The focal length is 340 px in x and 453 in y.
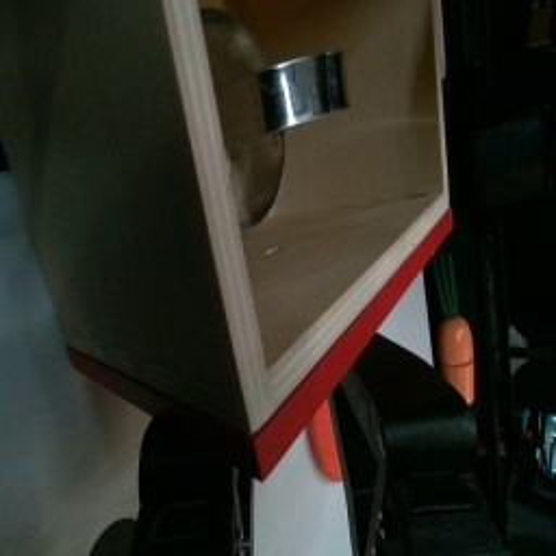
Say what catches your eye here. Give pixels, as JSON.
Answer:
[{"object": "cutter", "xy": [302, 94]}]

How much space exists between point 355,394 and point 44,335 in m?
0.093

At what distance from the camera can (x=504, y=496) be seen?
0.532 meters

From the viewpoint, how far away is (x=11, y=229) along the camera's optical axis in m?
0.097

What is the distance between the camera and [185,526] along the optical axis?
0.221 feet

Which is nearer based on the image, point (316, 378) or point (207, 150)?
point (207, 150)

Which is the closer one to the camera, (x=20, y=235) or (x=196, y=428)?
(x=196, y=428)

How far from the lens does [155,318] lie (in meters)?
0.067

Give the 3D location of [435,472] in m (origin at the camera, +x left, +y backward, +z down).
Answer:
(-0.033, -0.071, 0.031)

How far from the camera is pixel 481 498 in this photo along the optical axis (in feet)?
0.225

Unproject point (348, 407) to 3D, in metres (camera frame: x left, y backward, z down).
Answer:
(-0.024, -0.117, 0.033)

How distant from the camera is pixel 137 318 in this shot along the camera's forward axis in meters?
0.071

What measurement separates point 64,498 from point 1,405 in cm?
2.9

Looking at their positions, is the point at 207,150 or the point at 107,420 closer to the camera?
the point at 207,150

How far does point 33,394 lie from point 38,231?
36 millimetres

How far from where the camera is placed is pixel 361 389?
88 mm

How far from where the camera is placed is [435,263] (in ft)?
1.130

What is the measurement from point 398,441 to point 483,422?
0.582m
